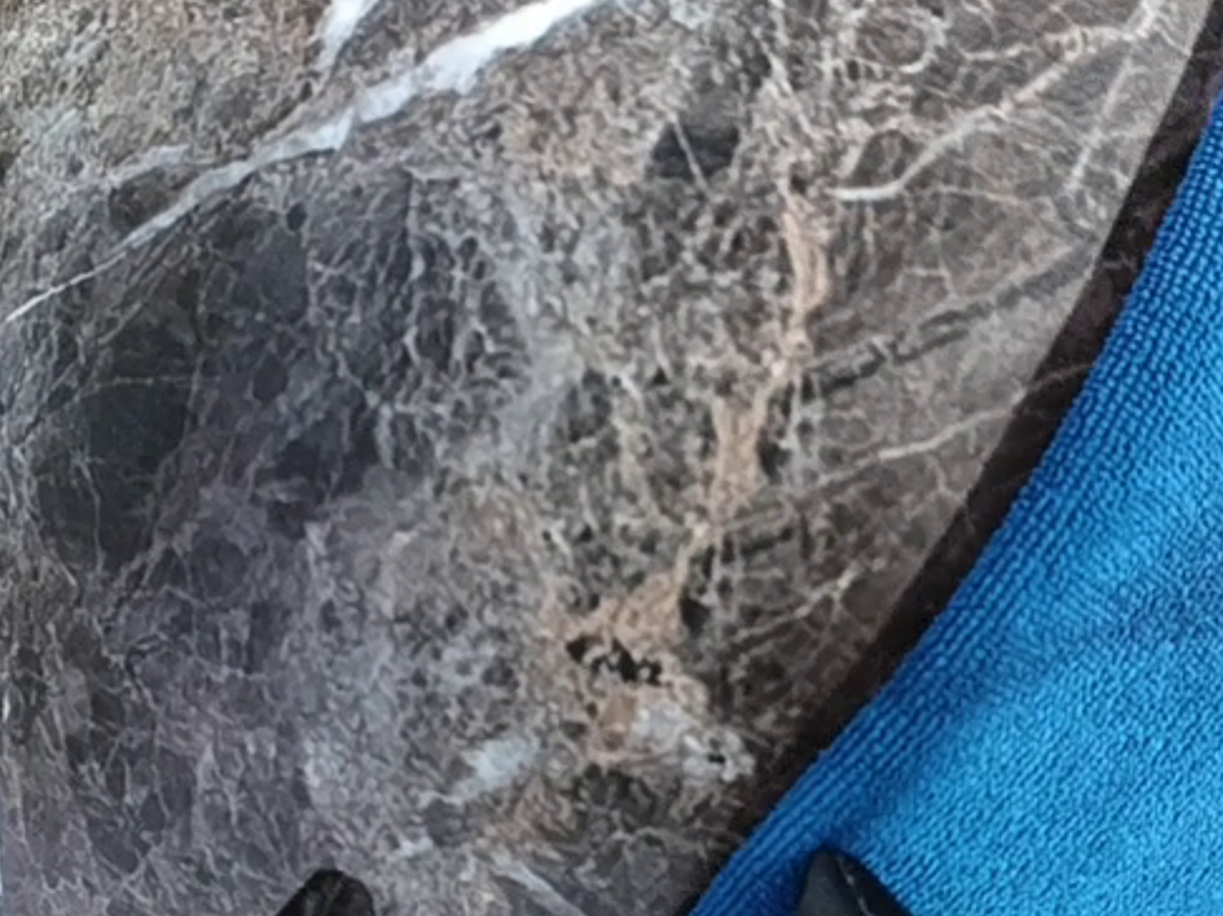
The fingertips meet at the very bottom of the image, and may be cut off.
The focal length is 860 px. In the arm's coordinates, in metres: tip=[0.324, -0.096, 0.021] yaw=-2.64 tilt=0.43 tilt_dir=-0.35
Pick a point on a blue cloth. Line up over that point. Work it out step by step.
Blue cloth: pixel (1118, 781)
Where the gripper would land: (612, 861)
Error right in the picture: about 0.061 m
Error up in the picture: about 0.016 m
Picture right, in the arm's axes = (cos(yaw), sin(yaw)) = (cos(-2.64), sin(-2.64)) = (-0.877, -0.481)
Picture up, in the arm's axes = (-sin(yaw), cos(yaw)) = (0.481, -0.877)
Move = error right * picture right + error up * picture up = 0.061 * (-0.877, -0.481) + 0.016 * (0.481, -0.877) = (-0.046, -0.043) m
Target = tip + move = (0.324, -0.096) + (-0.046, -0.043) = (0.278, -0.139) m
Distance to move = sqrt((-0.046)^2 + (-0.043)^2) = 0.063 m
Already lined up (within 0.02 m)? 0.063 >= 0.02, so no
